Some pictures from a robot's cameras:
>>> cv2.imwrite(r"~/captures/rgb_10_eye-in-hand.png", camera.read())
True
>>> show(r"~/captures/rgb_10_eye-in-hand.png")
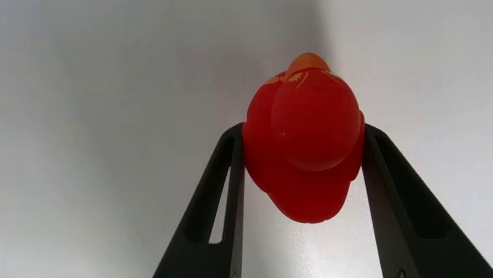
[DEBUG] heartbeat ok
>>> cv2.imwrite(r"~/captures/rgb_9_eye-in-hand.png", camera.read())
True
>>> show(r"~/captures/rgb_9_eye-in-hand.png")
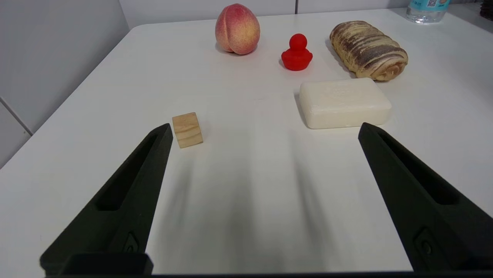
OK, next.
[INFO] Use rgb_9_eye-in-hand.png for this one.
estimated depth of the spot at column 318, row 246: 17.7 centimetres
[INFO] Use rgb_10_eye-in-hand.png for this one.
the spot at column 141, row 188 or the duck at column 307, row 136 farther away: the spot at column 141, row 188
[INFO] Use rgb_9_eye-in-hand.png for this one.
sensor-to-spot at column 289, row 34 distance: 48.0 centimetres
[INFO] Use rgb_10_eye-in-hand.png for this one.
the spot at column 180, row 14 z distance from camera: 14.5 centimetres
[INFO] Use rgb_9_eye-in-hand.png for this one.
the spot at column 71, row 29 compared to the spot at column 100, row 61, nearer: the spot at column 71, row 29
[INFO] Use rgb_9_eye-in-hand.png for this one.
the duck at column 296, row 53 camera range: 35.7 centimetres
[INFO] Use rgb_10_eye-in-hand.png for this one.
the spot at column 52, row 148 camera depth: 14.9 centimetres
